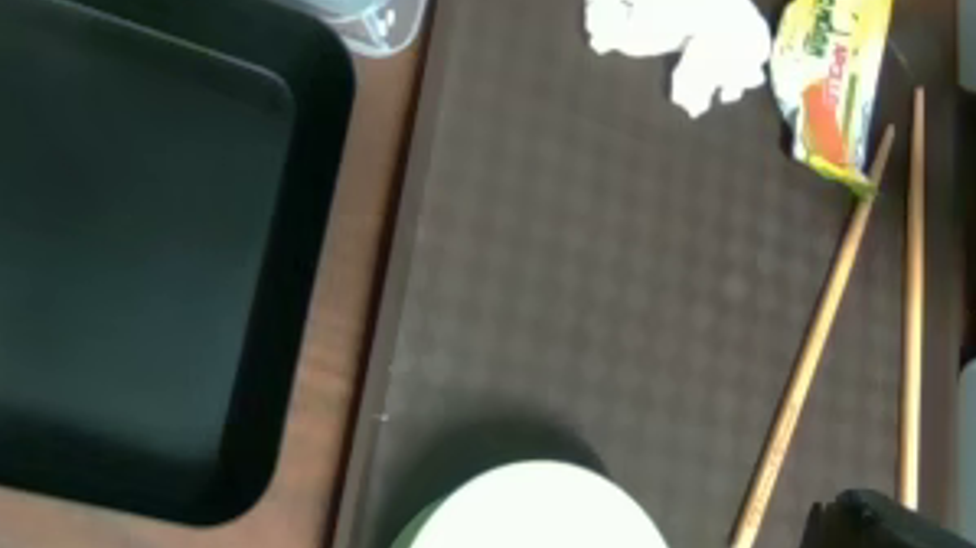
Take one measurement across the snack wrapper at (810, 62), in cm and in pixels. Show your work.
Actual size ≈ 5.4 cm
Endpoints: (771, 58), (878, 71)
Apparent size = sqrt((878 - 771)^2 + (71 - 58)^2) = 108 px
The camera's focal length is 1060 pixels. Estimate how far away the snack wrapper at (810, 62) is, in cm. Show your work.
Depth = focal length * actual size / apparent size = 1060 * 5.4 / 108 = 53.0 cm
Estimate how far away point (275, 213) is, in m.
0.409
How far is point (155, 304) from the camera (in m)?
0.385
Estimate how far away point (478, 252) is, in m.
0.438
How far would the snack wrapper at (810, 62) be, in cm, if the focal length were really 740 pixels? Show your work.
Depth = focal length * actual size / apparent size = 740 * 5.4 / 108 = 37.0 cm
